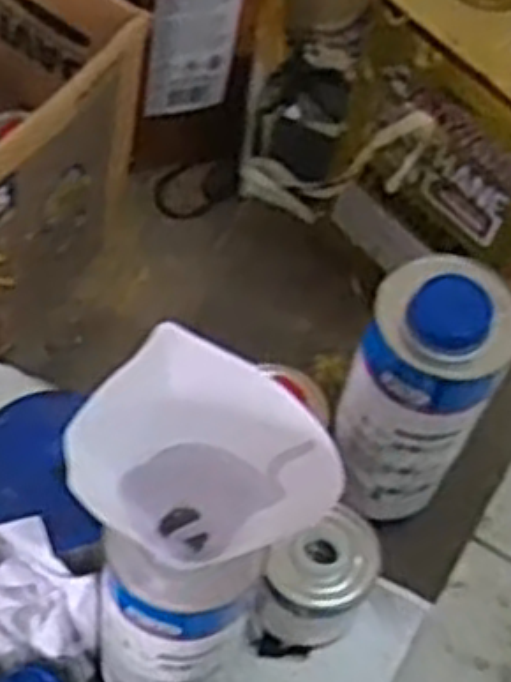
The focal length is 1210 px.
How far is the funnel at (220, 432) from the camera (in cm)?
57.7
